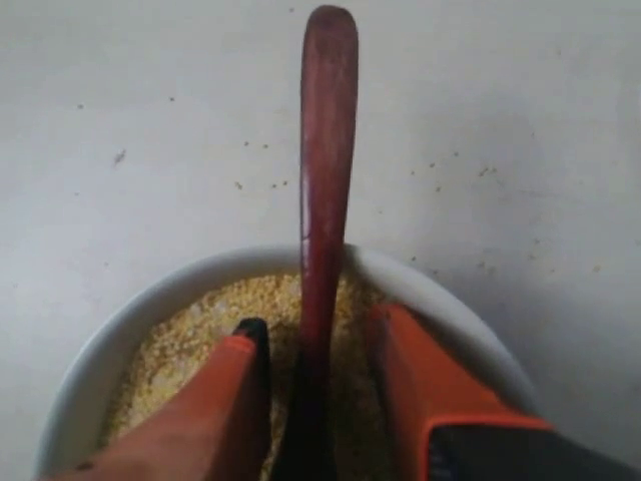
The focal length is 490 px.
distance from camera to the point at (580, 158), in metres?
0.173
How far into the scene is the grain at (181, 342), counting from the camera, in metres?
0.131
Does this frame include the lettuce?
no
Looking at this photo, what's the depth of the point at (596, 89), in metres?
0.178
